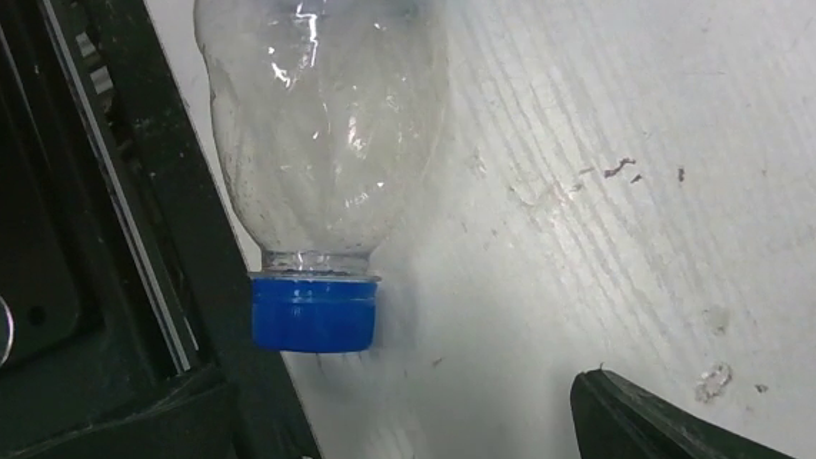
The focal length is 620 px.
1. left or right of the gripper, the bottle @ (319, 33)?
left
2. Robot self-check: advance 9 cm in gripper direction; still short of the bottle @ (319, 33)? Answer yes or no.
no
